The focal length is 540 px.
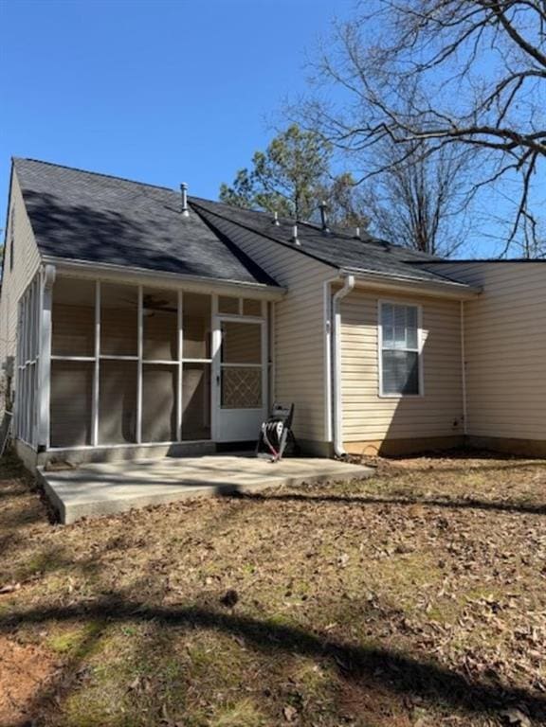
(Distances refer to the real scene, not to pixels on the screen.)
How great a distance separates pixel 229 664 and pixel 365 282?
658 centimetres

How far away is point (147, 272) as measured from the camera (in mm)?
8039

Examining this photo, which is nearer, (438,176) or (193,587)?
(193,587)

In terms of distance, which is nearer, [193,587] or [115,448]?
[193,587]

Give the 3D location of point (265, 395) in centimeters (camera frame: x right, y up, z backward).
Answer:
(-12, -56, -955)

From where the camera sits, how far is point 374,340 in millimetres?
8898

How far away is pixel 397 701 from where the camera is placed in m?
2.46

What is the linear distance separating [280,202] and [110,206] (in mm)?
16384

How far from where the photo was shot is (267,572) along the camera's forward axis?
3.83 metres

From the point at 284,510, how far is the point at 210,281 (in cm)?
440

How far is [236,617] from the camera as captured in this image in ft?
10.5

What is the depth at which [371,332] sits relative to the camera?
8.86 metres

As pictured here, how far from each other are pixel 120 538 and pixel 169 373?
427 centimetres

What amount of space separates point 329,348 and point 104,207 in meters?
5.43

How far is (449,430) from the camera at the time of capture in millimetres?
9758

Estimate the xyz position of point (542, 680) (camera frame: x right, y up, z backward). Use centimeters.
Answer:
(129, -151, -260)

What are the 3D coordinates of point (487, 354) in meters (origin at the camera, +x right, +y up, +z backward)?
(3.80, 0.16, -9.64)

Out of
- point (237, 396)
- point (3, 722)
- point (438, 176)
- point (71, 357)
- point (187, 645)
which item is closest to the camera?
point (3, 722)

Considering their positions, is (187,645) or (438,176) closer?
(187,645)

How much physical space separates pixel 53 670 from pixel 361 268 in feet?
23.1

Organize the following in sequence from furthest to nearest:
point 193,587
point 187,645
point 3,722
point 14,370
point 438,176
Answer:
point 438,176 > point 14,370 > point 193,587 > point 187,645 > point 3,722

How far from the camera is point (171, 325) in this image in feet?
28.6

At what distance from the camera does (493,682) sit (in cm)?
259
